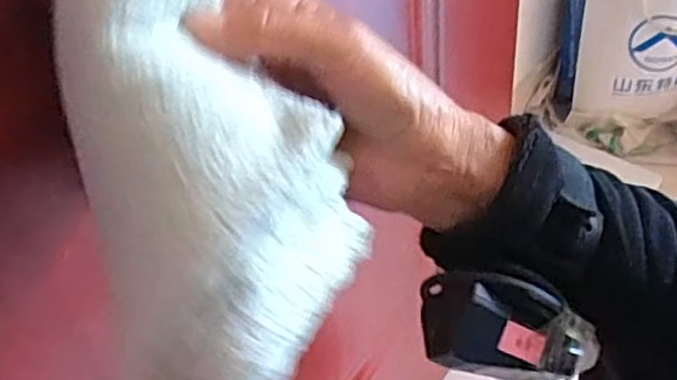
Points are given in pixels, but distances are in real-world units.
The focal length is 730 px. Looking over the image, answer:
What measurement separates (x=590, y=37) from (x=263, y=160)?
0.988 metres

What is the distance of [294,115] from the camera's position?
10.12 inches

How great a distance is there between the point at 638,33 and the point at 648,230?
0.831 meters

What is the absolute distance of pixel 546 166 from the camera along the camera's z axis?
293mm

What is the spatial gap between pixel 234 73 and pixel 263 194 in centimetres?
4.8

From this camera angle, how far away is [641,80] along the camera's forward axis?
3.623ft

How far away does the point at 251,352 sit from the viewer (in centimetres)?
24.8

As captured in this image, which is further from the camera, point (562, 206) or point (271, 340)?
point (562, 206)

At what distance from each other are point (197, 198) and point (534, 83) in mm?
1083

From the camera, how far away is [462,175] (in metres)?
0.294

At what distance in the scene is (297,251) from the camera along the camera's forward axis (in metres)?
0.261

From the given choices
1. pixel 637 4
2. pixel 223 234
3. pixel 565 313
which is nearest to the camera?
pixel 223 234

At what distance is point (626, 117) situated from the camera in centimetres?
116.3

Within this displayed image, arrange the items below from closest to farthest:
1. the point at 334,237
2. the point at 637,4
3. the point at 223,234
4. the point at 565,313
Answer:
the point at 223,234, the point at 334,237, the point at 565,313, the point at 637,4

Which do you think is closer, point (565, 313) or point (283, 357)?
point (283, 357)

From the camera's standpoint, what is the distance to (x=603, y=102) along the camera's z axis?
45.91 inches

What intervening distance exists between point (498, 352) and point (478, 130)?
0.092 meters

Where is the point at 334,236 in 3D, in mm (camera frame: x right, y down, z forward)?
(0, 16, 271)

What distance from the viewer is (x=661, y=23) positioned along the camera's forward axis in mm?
1019

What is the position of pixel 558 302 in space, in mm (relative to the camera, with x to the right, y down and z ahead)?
(95, 49, 309)

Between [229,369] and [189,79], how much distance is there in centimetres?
9.2

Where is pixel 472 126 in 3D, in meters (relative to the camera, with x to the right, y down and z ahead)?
(0.055, -0.026, 0.294)
